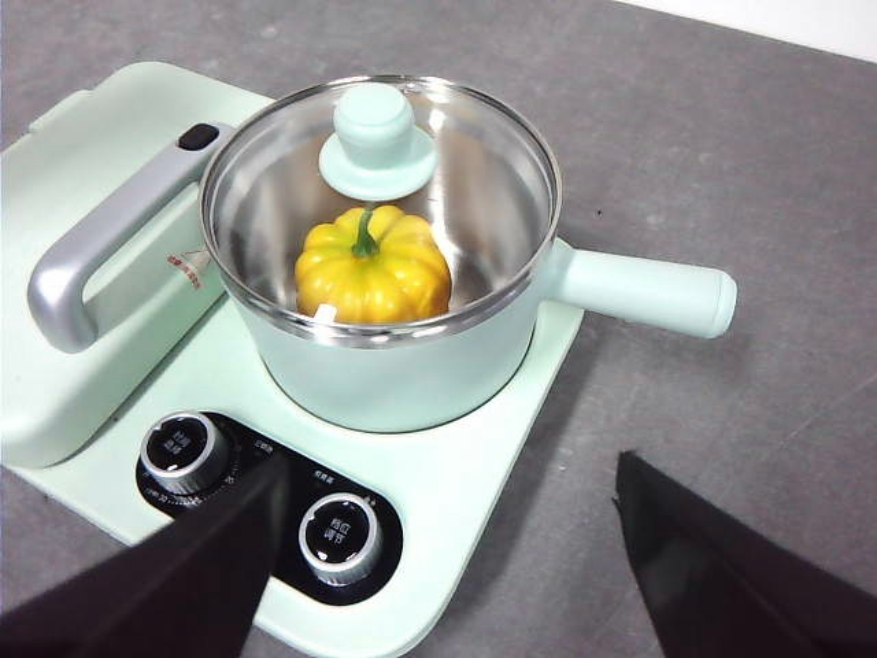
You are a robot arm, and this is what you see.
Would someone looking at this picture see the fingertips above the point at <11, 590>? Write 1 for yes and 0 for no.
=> 1.
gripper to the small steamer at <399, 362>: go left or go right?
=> Left, that's it.
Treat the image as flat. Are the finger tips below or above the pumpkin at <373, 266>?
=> The finger tips appear below the pumpkin at <373, 266> in the image.
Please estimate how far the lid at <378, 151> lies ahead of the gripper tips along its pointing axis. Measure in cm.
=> Looks like 15.1 cm.
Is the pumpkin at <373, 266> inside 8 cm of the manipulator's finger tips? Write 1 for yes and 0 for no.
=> 0
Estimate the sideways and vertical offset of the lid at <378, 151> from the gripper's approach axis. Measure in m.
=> In the gripper's frame, pointing the fingers straight at the lid at <378, 151> calls for a shift of 0.029 m left and 0.048 m up.
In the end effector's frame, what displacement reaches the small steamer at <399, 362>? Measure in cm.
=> In the end effector's own frame, reaching the small steamer at <399, 362> takes a move of 2.1 cm left, 3.1 cm down and 12.2 cm forward.
